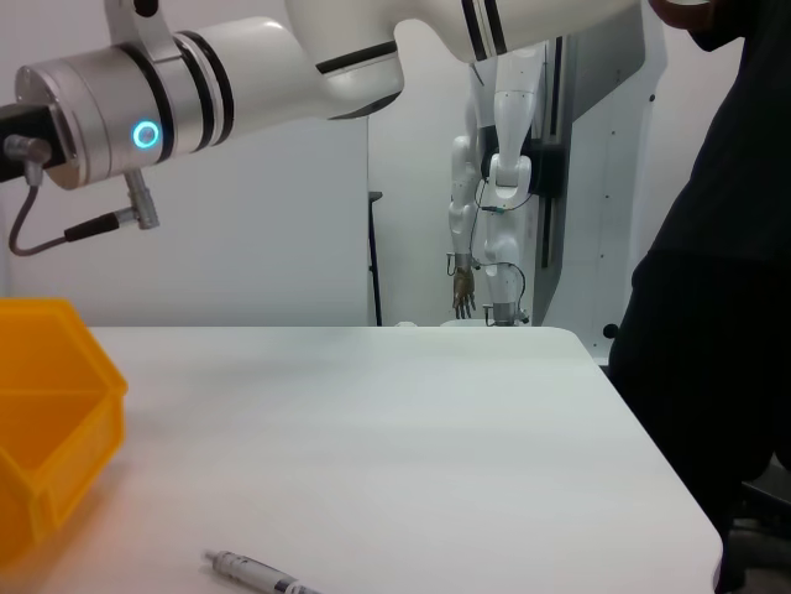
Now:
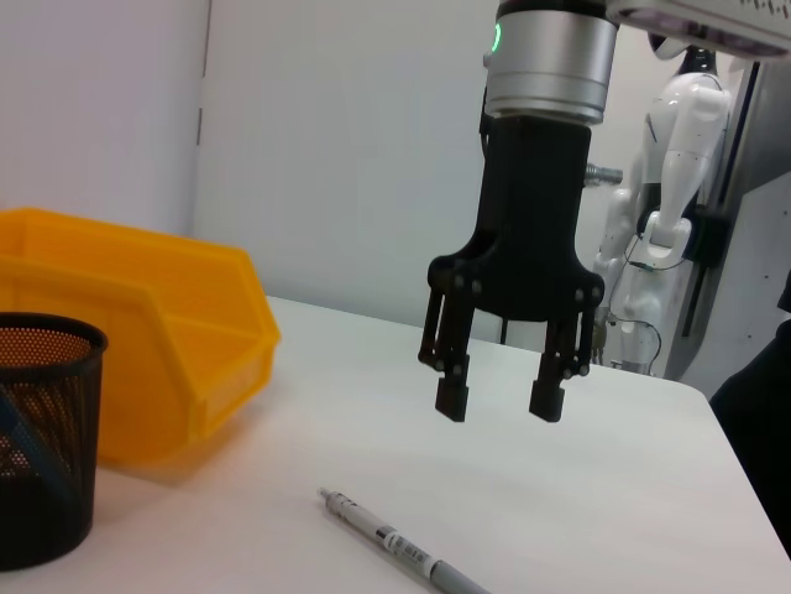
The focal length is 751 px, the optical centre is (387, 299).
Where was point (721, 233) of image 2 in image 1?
[558, 163]
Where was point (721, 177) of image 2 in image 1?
[549, 109]
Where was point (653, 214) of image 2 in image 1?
[494, 157]
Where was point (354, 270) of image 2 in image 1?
[204, 280]
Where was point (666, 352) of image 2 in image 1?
[531, 286]
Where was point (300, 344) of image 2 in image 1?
[159, 377]
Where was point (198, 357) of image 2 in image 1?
[35, 429]
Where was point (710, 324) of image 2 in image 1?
[565, 252]
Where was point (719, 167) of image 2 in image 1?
[546, 100]
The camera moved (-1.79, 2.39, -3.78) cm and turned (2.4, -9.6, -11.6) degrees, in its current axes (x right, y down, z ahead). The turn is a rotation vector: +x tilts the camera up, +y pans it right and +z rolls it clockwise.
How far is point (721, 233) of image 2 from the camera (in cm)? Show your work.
In image 1: (558, 163)
Lens distortion: small
Corrected for the turn = (558, 163) rotated by (-2.4, 9.6, 11.6) degrees = (717, 240)
Shift in y = 240 − 233 = 7 px, too small to triangulate
Estimated depth ≈ 195.4 cm
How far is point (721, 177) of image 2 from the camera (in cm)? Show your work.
In image 1: (549, 109)
Lens distortion: small
Corrected for the turn = (549, 109) rotated by (-2.4, 9.6, 11.6) degrees = (718, 183)
Shift in y = 183 − 177 = 6 px, too small to triangulate
Estimated depth ≈ 194.9 cm
